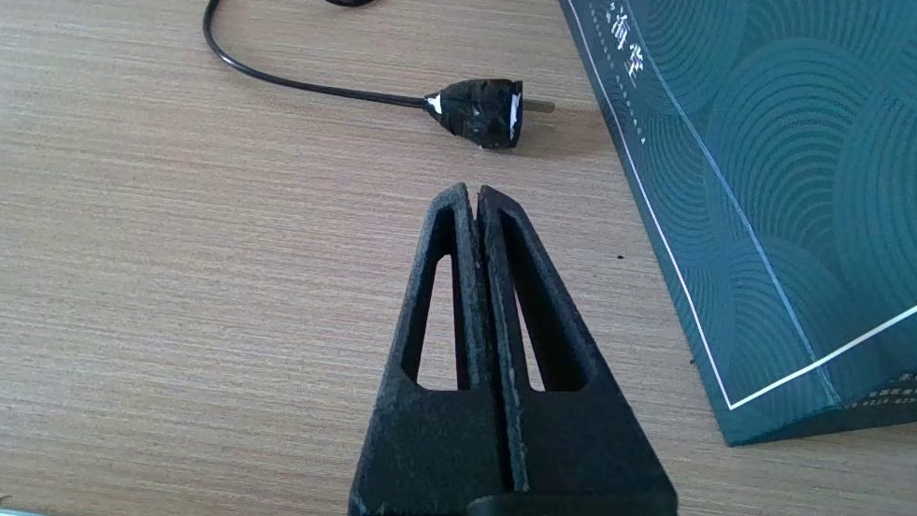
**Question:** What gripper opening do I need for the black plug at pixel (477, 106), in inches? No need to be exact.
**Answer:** 1 in.

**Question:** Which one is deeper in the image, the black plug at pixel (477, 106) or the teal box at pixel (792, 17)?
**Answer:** The black plug.

